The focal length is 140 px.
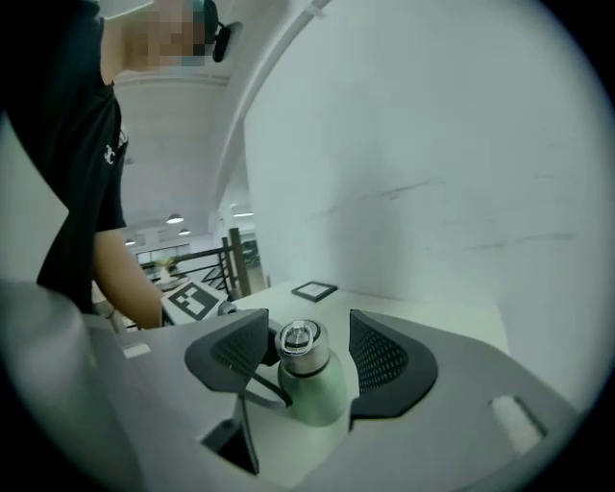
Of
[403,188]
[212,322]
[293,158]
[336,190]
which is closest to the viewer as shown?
[212,322]

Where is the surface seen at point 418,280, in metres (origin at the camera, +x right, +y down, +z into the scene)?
(0.267, 0.093, 0.299)

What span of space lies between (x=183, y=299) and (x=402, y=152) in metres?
0.489

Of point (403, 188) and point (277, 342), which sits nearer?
point (277, 342)

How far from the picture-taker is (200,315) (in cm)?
14.1

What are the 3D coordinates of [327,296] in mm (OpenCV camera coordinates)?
(63, 186, 477)

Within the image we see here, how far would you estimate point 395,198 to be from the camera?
0.312 m

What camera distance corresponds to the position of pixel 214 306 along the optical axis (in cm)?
16.7

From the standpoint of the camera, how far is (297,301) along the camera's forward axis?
0.483 m

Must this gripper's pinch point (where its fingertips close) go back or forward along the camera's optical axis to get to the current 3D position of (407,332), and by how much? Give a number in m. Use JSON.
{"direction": "back", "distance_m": 0.054}

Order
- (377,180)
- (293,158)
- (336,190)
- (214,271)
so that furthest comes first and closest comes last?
(214,271) > (293,158) > (336,190) > (377,180)

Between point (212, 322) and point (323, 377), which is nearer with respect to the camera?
point (212, 322)

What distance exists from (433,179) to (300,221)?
48.0cm

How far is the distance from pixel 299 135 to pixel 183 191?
12.708 ft

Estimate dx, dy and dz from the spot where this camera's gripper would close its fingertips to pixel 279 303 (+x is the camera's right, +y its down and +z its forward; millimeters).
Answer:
(-99, 166, 385)

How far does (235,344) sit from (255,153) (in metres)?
1.096

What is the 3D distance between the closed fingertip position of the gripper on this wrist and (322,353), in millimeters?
50

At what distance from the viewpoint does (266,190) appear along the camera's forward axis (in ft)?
2.644

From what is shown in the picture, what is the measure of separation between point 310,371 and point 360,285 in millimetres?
365

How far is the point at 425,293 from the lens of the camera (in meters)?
0.289

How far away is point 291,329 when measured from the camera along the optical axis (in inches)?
5.09

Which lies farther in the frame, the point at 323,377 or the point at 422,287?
the point at 422,287

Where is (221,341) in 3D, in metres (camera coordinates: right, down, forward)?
(-0.040, 0.046, 0.053)

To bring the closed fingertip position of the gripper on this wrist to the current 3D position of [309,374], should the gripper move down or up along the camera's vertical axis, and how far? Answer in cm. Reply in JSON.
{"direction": "down", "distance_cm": 6.8}

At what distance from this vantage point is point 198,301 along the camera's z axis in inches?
6.18

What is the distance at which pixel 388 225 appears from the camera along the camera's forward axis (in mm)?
339

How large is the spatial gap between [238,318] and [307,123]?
64.7 cm
